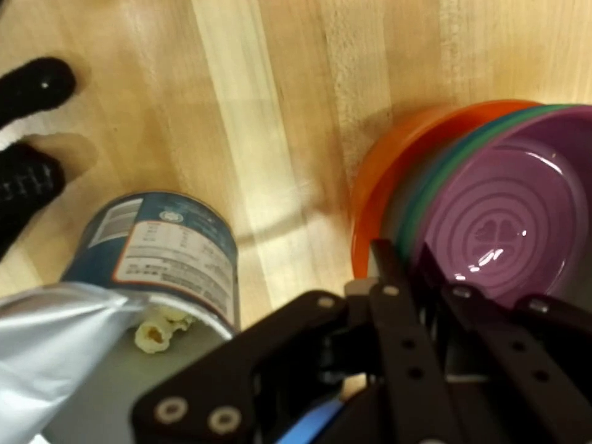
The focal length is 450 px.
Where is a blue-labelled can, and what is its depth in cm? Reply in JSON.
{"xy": [156, 245], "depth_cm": 17.3}
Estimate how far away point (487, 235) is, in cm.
20.2
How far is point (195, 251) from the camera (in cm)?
18.0
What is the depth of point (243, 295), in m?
0.249
